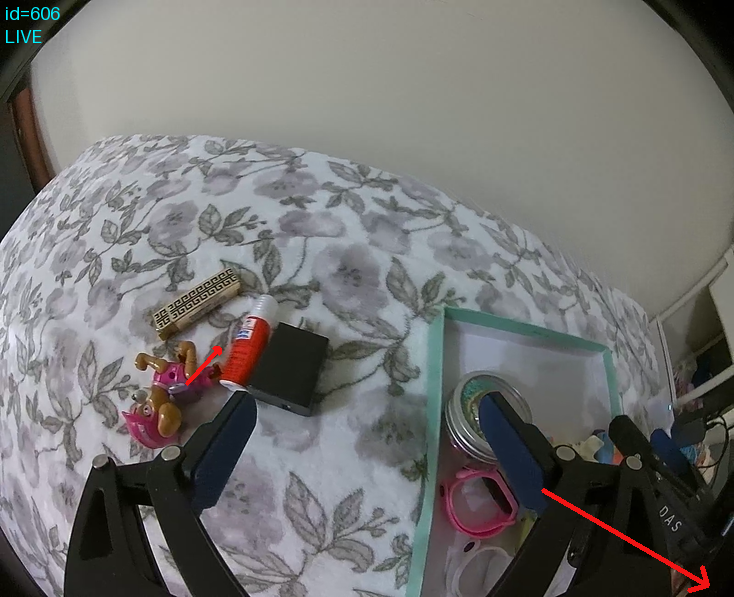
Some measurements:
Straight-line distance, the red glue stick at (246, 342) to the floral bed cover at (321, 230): 14 centimeters.
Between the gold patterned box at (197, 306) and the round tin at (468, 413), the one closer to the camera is the round tin.
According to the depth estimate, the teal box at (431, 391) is 19 centimeters from the camera.
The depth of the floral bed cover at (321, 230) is 27 centimeters.
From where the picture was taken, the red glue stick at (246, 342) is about 18 centimeters away.
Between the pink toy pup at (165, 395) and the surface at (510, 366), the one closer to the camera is the pink toy pup at (165, 395).
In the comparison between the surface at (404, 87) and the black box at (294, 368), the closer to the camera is the black box at (294, 368).
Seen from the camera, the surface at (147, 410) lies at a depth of 13 centimeters.
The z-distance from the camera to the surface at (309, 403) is 16 centimeters.
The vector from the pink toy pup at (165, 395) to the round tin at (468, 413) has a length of 20 centimeters.
